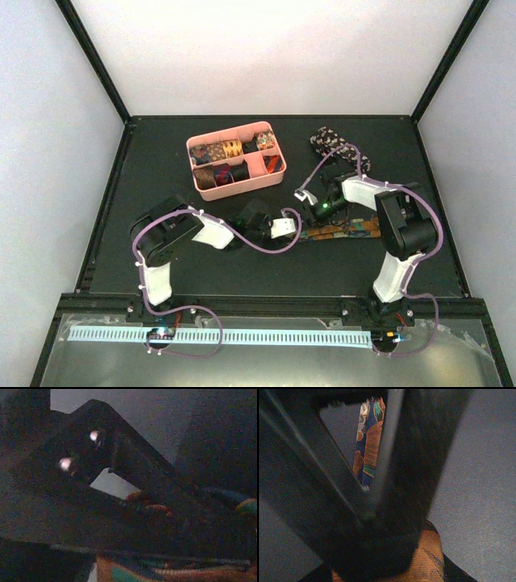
The surface at (x=31, y=420) sits 11.0 cm from the camera.
The distance of the surface at (x=23, y=421) from the surface at (x=33, y=477) is about 2.8 cm.
In this photo, of the surface at (x=23, y=421) and the surface at (x=6, y=511), the more distant one is the surface at (x=23, y=421).
Measured from the camera, the surface at (x=88, y=549) is 9.0 cm away.
Seen from the camera, of the surface at (x=33, y=477) and the surface at (x=230, y=408) the further one is the surface at (x=230, y=408).
The surface at (x=242, y=403) lies at roughly 11.1 cm from the camera.
